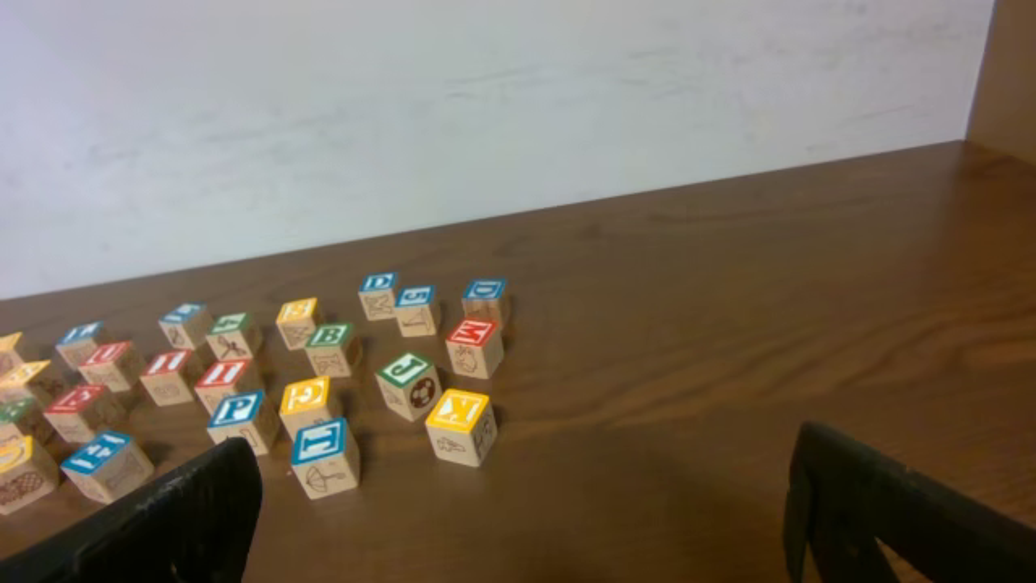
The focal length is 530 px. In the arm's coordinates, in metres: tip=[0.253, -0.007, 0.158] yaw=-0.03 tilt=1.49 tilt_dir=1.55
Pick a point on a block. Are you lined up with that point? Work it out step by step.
Block: at (462, 421)
Where the gripper would land if lowered vertically: below the picture
Offset right in the picture ≈ -0.052 m
Offset up in the picture ≈ 0.161 m
Picture right, in the arm's axes = (cos(yaw), sin(yaw)) = (cos(-0.03), sin(-0.03)) = (1.000, -0.030)
Picture up, in the arm's axes = (-sin(yaw), cos(yaw)) = (0.030, 1.000)
Move = offset right × picture right + offset up × picture up = -0.052 × (1.000, -0.030) + 0.161 × (0.030, 1.000) = (-0.047, 0.163) m
Goal = tip + move = (0.253, -0.007) + (-0.047, 0.163) = (0.206, 0.156) m
Distance to move = √((-0.047)² + 0.163²) = 0.170 m
Lined up (within 0.02 m)? 0.170 ≥ 0.02, so no
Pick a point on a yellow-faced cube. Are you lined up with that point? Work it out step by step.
Yellow-faced cube: at (29, 476)
Where the gripper would land if lowered vertically: below the picture
Offset right in the picture ≈ -0.336 m
Offset up in the picture ≈ 0.164 m
Picture right, in the arm's axes = (cos(yaw), sin(yaw)) = (cos(-0.03), sin(-0.03)) = (1.000, -0.030)
Picture up, in the arm's axes = (-sin(yaw), cos(yaw)) = (0.030, 1.000)
Move = offset right × picture right + offset up × picture up = -0.336 × (1.000, -0.030) + 0.164 × (0.030, 1.000) = (-0.331, 0.174) m
Goal = tip + move = (0.253, -0.007) + (-0.331, 0.174) = (-0.078, 0.167) m
Distance to move = √((-0.331)² + 0.174²) = 0.374 m
Lined up (within 0.02 m)? 0.374 ≥ 0.02, so no
